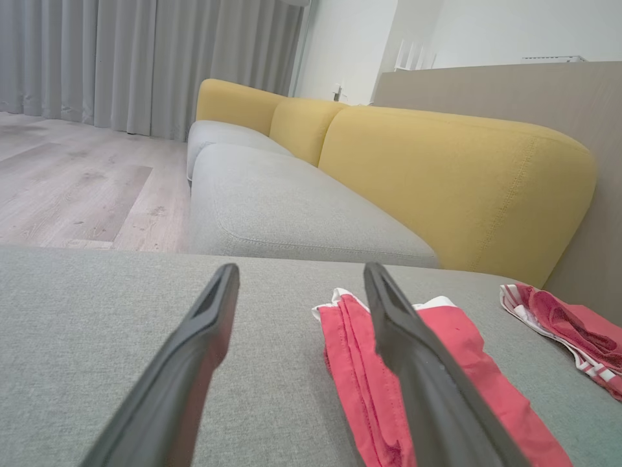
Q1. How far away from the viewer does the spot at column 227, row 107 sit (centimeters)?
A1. It's about 260.1 cm away.

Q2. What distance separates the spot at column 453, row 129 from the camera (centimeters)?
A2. Around 89.4 cm.

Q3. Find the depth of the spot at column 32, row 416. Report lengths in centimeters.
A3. The spot at column 32, row 416 sits about 16.1 cm away.

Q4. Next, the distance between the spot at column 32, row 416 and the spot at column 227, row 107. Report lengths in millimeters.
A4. roughly 2737 mm

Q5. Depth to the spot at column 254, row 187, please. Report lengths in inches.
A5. 32.2 in or so.

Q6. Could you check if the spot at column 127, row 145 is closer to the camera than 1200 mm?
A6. no

